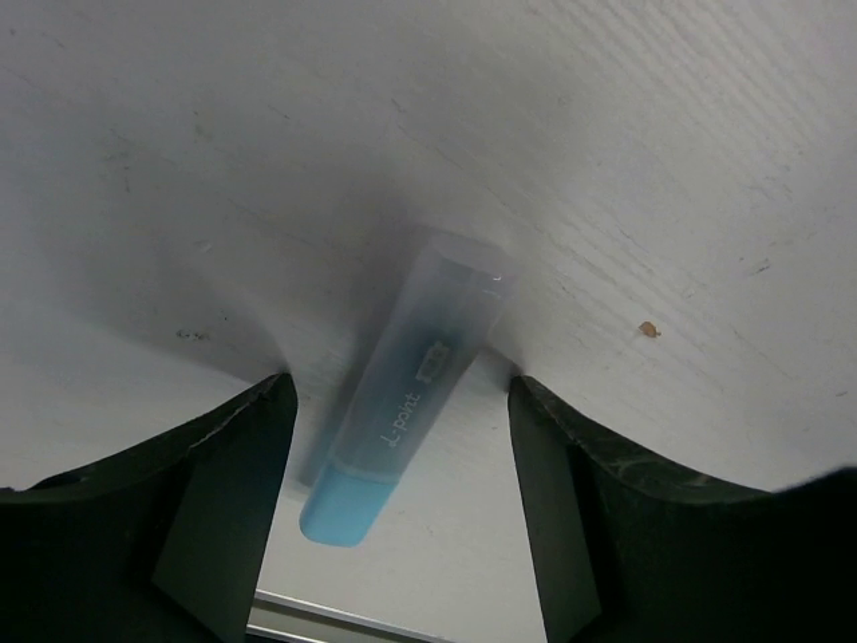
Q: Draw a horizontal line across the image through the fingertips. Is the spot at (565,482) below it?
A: yes
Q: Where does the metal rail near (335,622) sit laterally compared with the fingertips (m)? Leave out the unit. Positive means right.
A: -0.037
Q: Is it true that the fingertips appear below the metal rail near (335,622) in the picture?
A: no
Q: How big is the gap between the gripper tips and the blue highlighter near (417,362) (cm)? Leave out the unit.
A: 2.5
